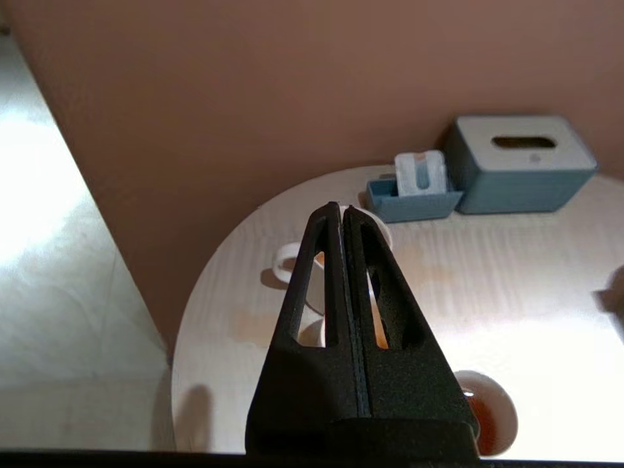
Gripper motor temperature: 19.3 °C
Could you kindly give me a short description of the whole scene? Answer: A black two-fingered gripper points towards a pale, rounded table set against a brownish wall. On the table are white cups, including one holding a reddish liquid, and a blue-grey box with a slot in its light top beside a small open holder. A pale, shiny floor is visible on the left.
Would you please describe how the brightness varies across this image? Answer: Uneven, with bright glare in places
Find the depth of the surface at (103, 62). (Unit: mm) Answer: roughly 485 mm
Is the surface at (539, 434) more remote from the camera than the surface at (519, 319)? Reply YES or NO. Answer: NO
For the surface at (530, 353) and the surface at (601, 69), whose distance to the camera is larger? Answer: the surface at (601, 69)
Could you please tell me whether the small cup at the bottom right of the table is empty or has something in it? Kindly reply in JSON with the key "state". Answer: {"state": "has something in it"}
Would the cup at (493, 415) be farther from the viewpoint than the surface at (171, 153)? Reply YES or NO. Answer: NO
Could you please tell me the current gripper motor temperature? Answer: 19.3 °C
